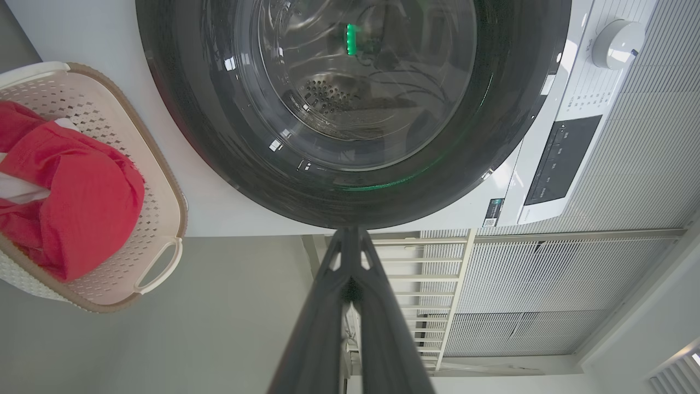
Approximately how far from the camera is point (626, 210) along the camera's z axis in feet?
5.28

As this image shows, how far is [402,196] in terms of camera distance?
443mm

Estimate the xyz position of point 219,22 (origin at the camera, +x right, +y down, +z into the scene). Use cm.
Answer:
(-16.1, -23.3, 31.7)

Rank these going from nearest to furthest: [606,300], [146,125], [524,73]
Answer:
[524,73]
[146,125]
[606,300]

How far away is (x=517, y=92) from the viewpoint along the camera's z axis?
330mm

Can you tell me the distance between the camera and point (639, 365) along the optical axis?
1.81m

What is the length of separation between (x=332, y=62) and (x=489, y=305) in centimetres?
234.2

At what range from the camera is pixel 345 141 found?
0.45m

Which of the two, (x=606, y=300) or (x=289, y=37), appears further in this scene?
(x=606, y=300)

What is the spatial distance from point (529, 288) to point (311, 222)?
2243 millimetres

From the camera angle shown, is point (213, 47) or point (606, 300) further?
point (606, 300)

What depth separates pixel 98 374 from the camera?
469mm

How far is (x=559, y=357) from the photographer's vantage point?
2477 mm

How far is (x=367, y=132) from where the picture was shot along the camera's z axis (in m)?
0.44

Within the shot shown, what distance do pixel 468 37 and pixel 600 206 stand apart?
1.90m

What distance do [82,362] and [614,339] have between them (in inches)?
124.85

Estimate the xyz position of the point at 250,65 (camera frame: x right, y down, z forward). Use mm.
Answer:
(-148, -216, 387)
